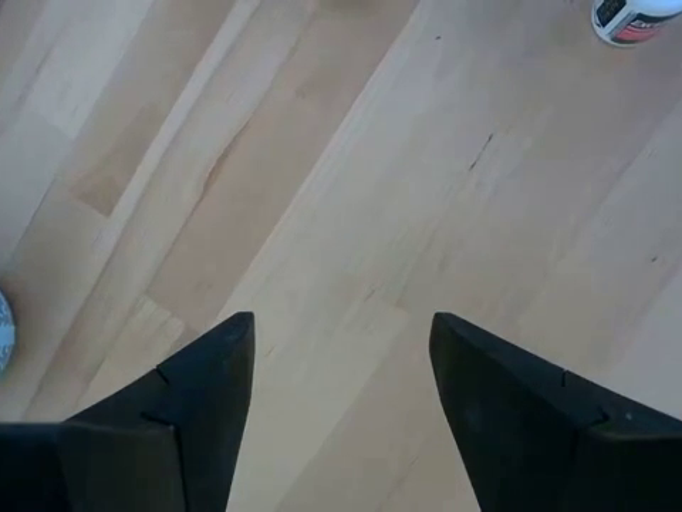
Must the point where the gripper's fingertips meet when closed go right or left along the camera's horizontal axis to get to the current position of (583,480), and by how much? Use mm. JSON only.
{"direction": "right", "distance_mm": 30}

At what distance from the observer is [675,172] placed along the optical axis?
249mm

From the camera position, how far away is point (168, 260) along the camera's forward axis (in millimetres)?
275

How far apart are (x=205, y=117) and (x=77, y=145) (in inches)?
3.48

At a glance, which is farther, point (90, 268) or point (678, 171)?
point (90, 268)

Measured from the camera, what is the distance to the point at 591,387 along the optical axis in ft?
0.24

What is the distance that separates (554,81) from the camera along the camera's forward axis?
254 mm

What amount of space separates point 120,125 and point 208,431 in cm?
26.1

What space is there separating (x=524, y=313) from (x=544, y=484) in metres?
0.20

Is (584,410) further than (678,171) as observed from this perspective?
No

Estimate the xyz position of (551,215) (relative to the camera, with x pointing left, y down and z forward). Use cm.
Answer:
(-11.1, -2.1, 25.4)

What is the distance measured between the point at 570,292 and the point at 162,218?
236 millimetres

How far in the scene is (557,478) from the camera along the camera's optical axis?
0.209 feet

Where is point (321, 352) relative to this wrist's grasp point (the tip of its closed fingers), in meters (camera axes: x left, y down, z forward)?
(0.012, 0.036, 0.157)

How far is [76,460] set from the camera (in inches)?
1.43

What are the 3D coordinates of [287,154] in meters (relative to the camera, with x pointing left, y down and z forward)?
(0.032, -0.059, 0.267)

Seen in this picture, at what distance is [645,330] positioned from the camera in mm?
251

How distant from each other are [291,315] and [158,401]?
206 mm

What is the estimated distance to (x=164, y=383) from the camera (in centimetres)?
6.8

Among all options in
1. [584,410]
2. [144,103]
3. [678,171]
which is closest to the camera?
[584,410]

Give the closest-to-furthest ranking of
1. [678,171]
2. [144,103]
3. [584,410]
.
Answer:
1. [584,410]
2. [678,171]
3. [144,103]

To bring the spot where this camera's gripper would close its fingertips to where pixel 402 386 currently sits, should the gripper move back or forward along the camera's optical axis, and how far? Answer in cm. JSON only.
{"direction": "forward", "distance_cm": 15.3}

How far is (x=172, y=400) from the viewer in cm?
6.3

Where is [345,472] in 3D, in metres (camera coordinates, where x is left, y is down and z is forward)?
(-0.002, 0.126, 0.266)

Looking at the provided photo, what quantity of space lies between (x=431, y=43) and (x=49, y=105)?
241 mm

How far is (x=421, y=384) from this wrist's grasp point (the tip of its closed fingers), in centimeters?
16.6
